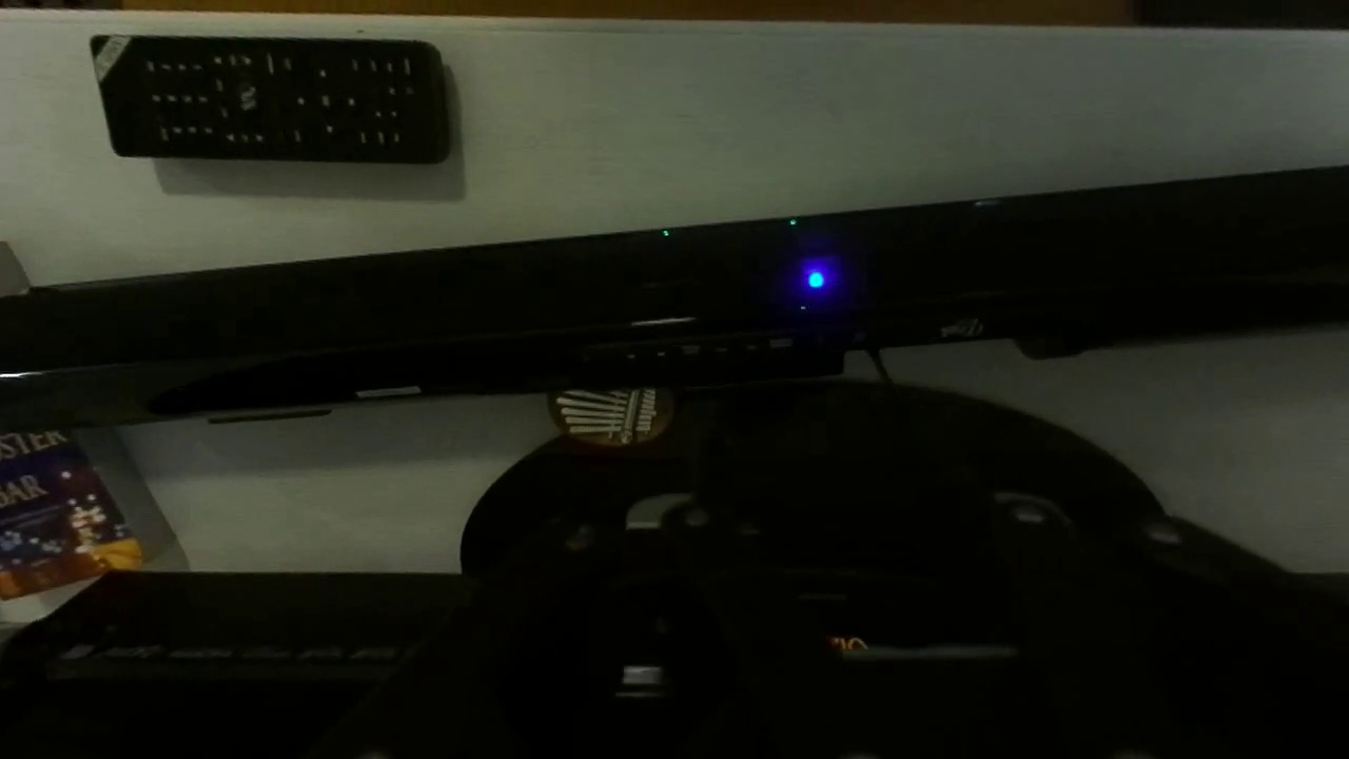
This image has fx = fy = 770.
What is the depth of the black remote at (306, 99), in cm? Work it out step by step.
Real span ≈ 16.1 cm
Opposite edges: (101, 95), (446, 102)
Apparent span = √((446 − 101)² + (102 − 95)²) = 345 px
Depth = focal length × real span ÷ apparent span = 770 × 16.1 ÷ 345 = 35.9 cm
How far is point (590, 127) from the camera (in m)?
0.385
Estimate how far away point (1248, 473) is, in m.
0.427
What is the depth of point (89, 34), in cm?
37.9
